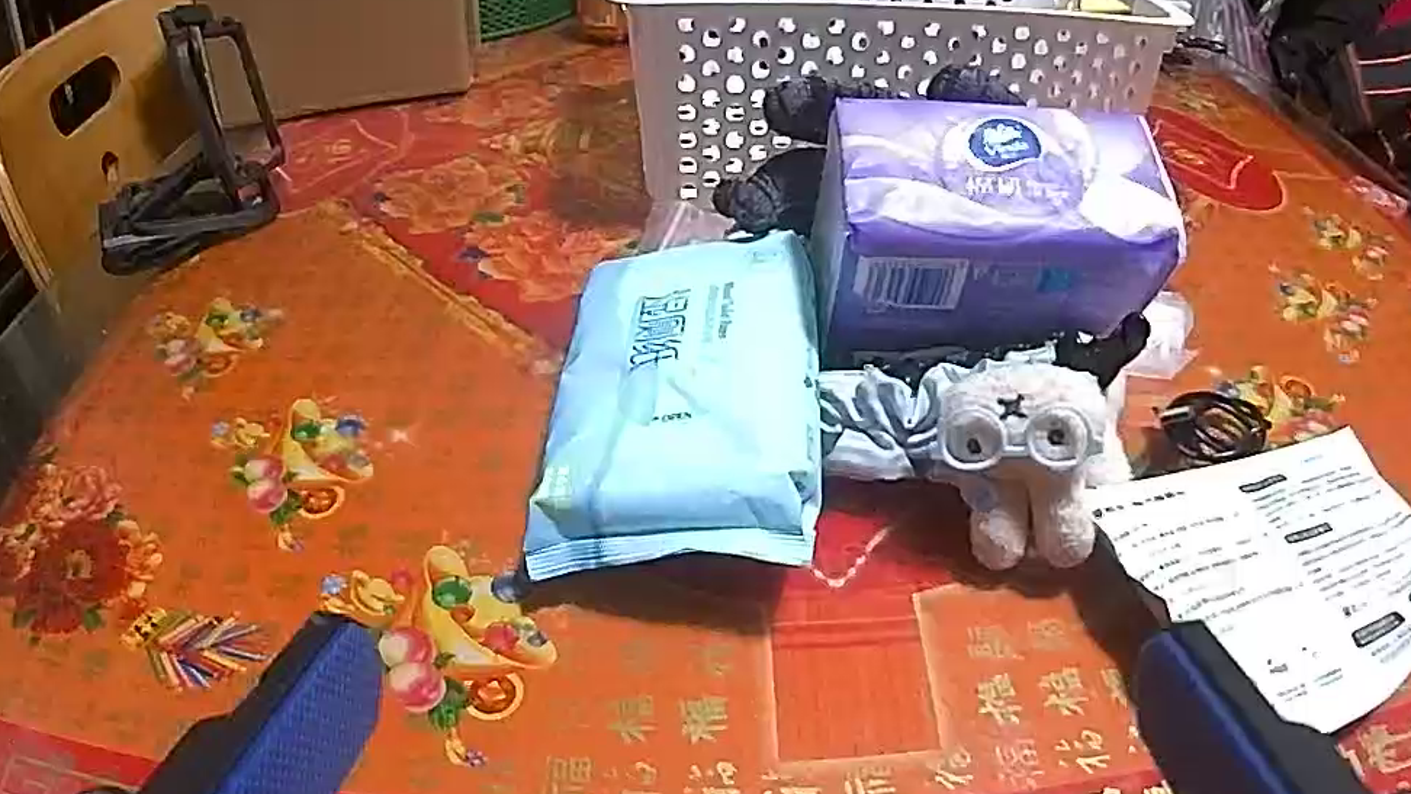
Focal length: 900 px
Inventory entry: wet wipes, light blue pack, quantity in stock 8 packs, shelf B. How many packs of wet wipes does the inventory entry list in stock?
8 packs

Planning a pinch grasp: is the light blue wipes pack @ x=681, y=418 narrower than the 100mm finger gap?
yes

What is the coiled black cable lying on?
The patterned table cover

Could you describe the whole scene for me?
A table with a bright orange and red patterned cover holds a mix of everyday items, including a purple pack, a light blue pack, a small plush toy with glasses and a printed sheet. A white basket and a cardboard box stand toward the back, and a dark folding stand is on the left. Two blue and black gripper fingers reach in from the bottom of the view.

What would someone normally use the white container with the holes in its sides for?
It is normally used for holding and storing household items.

